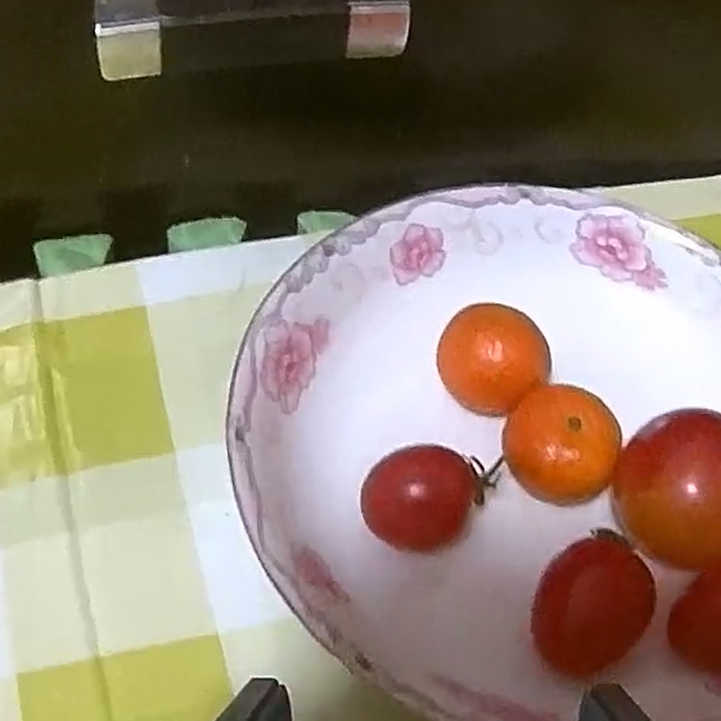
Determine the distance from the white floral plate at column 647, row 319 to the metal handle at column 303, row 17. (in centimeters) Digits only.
14.1
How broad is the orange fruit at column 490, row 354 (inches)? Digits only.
1.2
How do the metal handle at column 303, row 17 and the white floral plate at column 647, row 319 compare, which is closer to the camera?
metal handle
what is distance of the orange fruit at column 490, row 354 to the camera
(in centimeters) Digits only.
26.1
